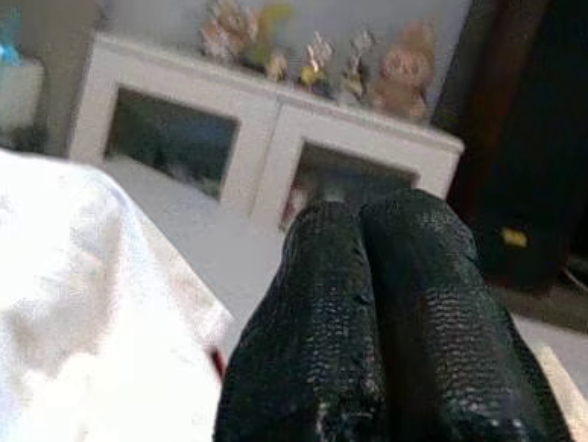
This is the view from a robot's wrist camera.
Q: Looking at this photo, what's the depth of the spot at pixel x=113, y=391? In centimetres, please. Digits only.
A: 33.2
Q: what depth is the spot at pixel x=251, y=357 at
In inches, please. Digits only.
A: 2.6
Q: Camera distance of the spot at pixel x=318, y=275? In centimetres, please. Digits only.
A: 7.1
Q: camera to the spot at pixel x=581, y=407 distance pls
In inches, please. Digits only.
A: 22.0
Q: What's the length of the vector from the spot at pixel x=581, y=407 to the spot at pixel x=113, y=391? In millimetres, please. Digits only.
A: 427
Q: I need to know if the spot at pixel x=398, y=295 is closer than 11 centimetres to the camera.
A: Yep.
